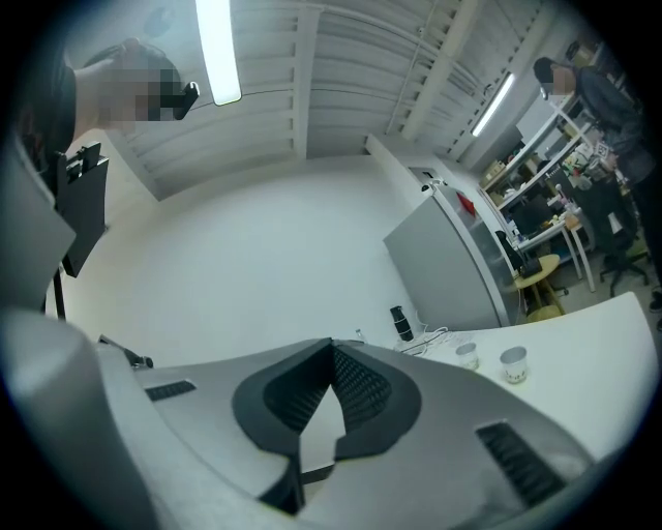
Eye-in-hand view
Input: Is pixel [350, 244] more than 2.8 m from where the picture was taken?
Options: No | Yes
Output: No
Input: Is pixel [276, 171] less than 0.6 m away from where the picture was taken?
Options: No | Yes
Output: No
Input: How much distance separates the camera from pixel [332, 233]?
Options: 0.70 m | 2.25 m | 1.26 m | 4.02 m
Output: 1.26 m
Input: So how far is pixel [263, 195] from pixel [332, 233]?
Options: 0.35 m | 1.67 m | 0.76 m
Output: 0.76 m
